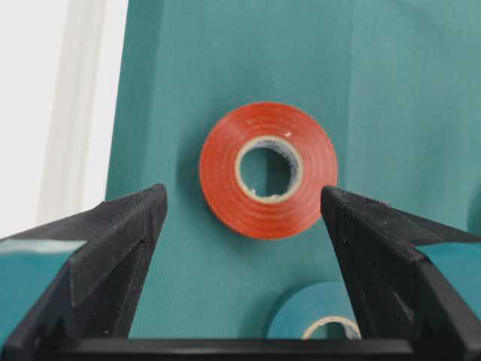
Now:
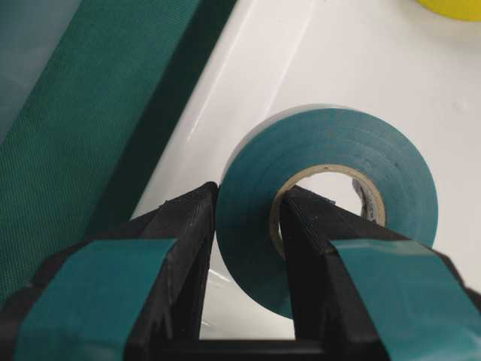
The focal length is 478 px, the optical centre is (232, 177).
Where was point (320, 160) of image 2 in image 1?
moved
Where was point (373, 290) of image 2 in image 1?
on the gripper
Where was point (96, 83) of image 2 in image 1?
out of view
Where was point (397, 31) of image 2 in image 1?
out of view
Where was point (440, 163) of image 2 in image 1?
out of view
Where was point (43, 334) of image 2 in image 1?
on the gripper
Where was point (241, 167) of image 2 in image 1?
moved
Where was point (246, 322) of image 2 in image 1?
out of view
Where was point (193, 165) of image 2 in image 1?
out of view
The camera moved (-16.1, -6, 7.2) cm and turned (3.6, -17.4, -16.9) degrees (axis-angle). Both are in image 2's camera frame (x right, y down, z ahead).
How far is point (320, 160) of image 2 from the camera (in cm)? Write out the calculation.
Same point in image 1: it moved, so can't triangulate
Depth by eye ≈ 13.7 cm
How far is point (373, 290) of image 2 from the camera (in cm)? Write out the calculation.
Same point in image 1: it moves with the camera, so can't triangulate
Depth by eye ≈ 8.7 cm
